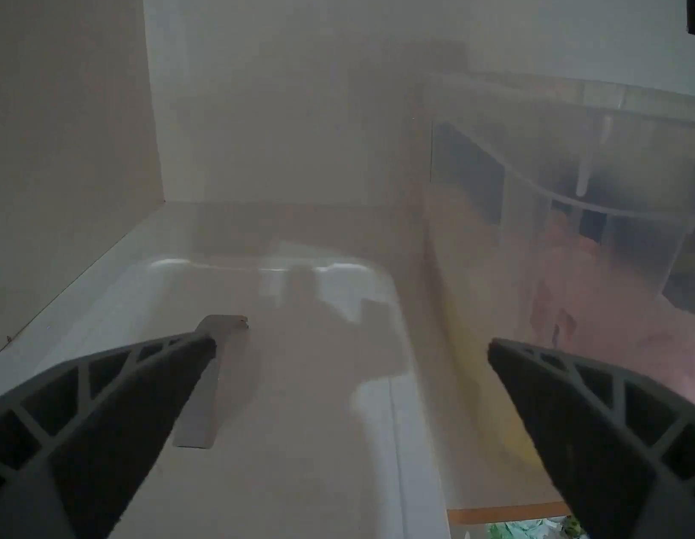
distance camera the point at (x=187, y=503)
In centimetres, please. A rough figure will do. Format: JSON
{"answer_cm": 23}
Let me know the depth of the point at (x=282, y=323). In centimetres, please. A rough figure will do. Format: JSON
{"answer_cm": 39}
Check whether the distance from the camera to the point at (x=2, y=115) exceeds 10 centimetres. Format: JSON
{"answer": true}
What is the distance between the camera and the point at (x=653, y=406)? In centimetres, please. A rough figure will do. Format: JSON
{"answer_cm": 7}
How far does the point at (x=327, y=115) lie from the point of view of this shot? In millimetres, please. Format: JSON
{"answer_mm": 615}
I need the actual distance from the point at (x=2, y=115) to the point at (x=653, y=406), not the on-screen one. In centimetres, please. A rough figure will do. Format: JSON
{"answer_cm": 46}
